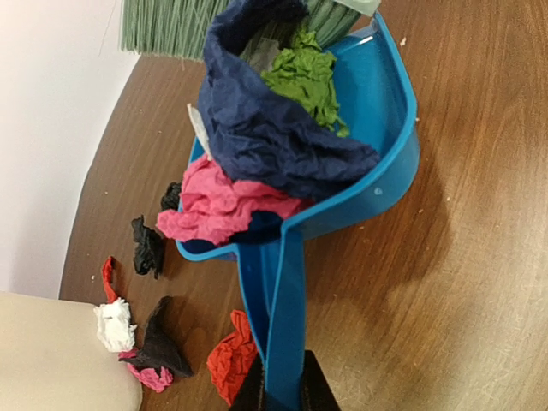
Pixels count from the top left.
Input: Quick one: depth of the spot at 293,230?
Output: 8.4 cm
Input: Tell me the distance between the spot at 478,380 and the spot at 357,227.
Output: 13.0 cm
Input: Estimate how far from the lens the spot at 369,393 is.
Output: 15.9 cm
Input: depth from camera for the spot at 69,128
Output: 44.4 cm
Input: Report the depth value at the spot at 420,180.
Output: 17.2 cm
